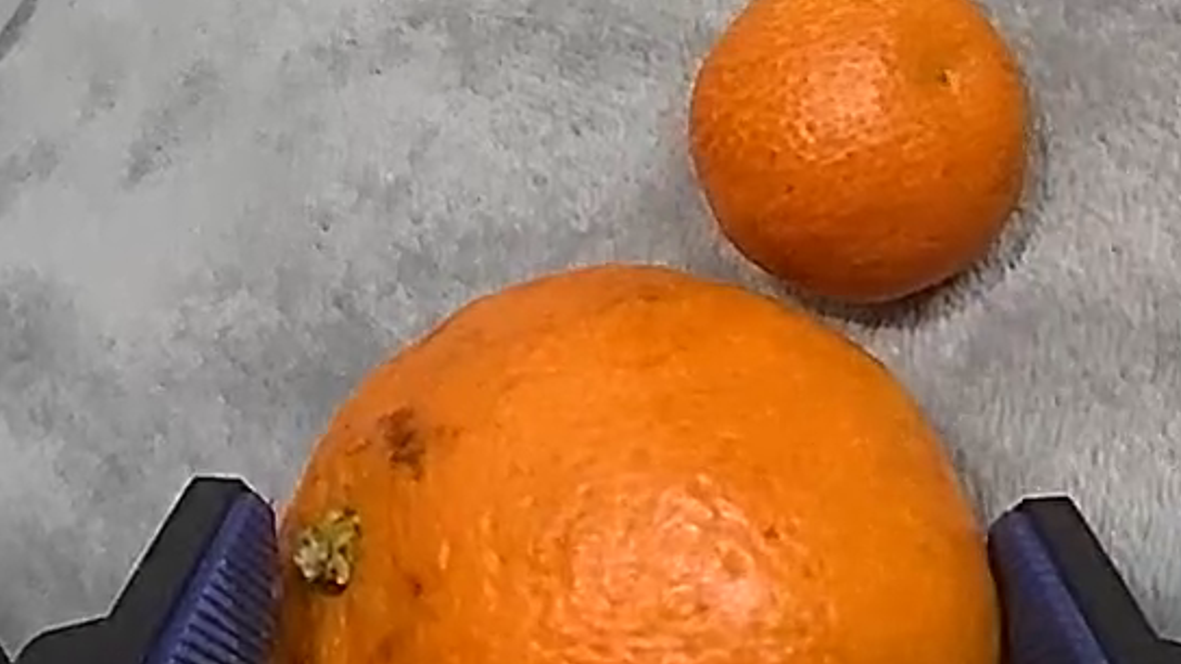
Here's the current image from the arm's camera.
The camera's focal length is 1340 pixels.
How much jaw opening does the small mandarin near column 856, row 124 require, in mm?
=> Somewhere near 36 millimetres.
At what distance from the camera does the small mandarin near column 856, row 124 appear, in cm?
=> Its depth is about 13.0 centimetres.
